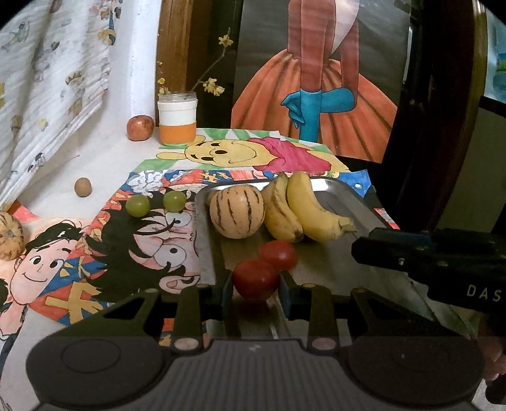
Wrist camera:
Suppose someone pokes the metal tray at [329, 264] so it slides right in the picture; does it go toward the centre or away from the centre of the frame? away from the centre
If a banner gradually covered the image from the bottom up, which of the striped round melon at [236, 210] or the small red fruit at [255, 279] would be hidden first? the small red fruit
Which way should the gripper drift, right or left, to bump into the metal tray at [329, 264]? right
